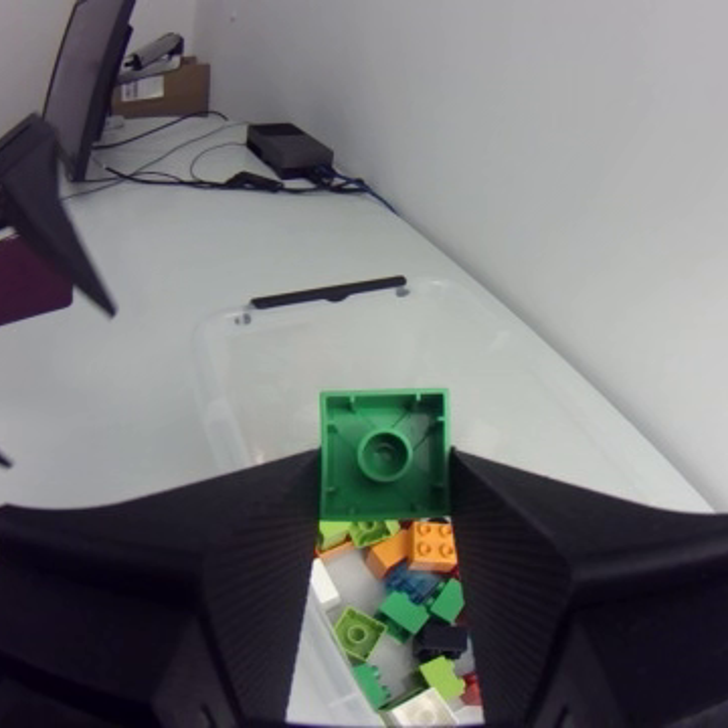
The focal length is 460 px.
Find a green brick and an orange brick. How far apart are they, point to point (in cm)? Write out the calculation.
Green brick: pixel (385, 427), depth ~ 11.1 cm
Orange brick: pixel (391, 553), depth ~ 30.8 cm
Offset across the image ~ 13.2 cm
Depth offset = 30.8 - 11.1 = 19.7 cm
Straight-line distance = sqrt(offset across the image**2 + depth offset**2) = sqrt(13.2**2 + 19.7**2) = 23.7 cm
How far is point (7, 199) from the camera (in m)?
0.13
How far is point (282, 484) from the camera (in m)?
0.07
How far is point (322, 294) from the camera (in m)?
0.28
